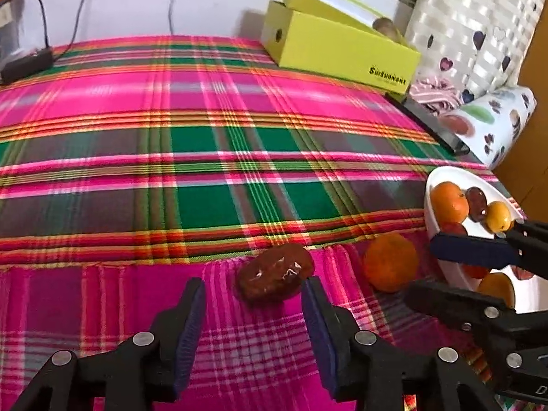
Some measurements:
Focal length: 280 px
> Quick check: width of the dark brown fruit?
(A) 85 millimeters (B) 39 millimeters (C) 57 millimeters (D) 26 millimeters
D
> The dark brown fruit is how far from the camera?
(A) 133 millimeters (B) 79 millimeters
A
